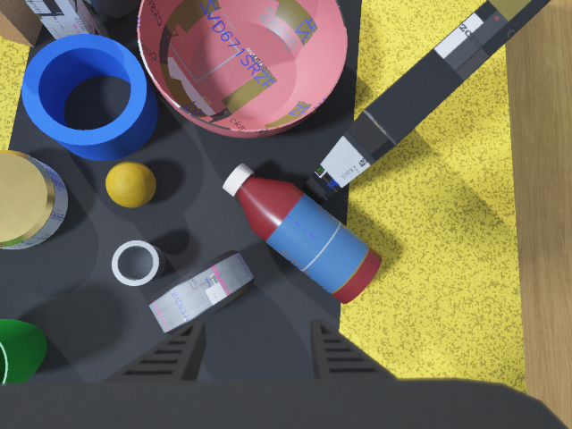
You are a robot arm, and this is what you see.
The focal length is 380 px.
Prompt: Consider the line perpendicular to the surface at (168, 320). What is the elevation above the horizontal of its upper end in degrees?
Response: About 44°.

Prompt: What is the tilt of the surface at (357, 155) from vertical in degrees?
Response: About 0°.

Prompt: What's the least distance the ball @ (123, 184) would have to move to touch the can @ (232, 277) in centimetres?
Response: About 7.9 cm.

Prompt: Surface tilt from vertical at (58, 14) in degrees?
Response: About 0°.

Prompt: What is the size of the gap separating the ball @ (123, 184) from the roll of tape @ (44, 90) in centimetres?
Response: About 1.4 cm.

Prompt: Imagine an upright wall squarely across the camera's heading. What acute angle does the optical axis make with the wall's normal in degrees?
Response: About 79°.

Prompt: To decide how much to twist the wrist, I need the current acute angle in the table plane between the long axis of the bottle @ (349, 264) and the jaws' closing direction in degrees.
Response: About 39°.

